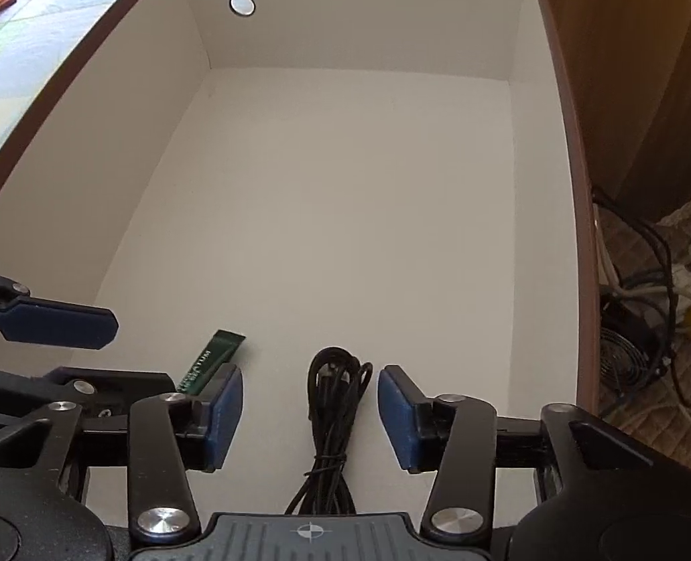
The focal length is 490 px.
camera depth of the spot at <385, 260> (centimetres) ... 28
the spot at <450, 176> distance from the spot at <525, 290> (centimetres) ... 10
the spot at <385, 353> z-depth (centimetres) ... 25
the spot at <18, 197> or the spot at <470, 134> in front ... spot at <18, 197>
